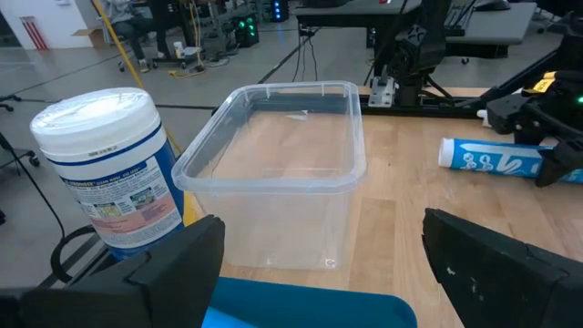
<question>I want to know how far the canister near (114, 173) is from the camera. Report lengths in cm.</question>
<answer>27.0</answer>
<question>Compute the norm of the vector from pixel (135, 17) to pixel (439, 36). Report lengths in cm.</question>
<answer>442.6</answer>
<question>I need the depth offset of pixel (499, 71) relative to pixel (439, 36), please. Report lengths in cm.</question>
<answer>232.3</answer>
